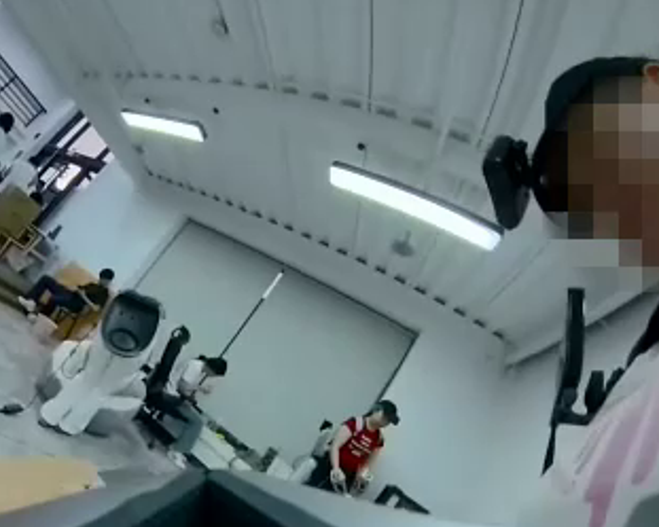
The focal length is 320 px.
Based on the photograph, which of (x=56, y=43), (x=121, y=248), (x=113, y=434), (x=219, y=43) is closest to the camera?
(x=113, y=434)

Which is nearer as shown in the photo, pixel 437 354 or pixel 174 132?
pixel 174 132

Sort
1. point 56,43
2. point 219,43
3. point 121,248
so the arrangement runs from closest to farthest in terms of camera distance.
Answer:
point 219,43 → point 56,43 → point 121,248

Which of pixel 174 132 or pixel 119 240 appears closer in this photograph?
pixel 174 132

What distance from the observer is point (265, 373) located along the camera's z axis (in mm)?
3544

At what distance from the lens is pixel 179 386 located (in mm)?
2626

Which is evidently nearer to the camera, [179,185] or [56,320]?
[56,320]

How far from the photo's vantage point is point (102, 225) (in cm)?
452.9

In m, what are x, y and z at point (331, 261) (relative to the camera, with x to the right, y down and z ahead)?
(0.029, -0.028, 4.171)

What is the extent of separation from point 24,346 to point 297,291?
3.267m

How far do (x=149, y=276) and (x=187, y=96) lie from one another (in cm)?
272.7

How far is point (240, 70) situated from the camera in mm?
2411

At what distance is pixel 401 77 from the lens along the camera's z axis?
192.0cm

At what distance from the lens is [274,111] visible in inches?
95.26

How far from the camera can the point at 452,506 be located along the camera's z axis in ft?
8.535

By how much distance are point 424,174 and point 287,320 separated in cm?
233.8

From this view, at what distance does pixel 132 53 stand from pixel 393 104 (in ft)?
8.519

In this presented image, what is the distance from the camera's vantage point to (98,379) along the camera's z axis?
147.4 centimetres

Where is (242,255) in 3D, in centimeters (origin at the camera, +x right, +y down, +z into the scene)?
(-121.6, -14.1, 446.8)

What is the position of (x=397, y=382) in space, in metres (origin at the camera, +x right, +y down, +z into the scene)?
(0.777, 1.241, 3.416)

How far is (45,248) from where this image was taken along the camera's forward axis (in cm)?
396.3

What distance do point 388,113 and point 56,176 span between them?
232.95 inches

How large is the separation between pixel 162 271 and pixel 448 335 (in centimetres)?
395.8
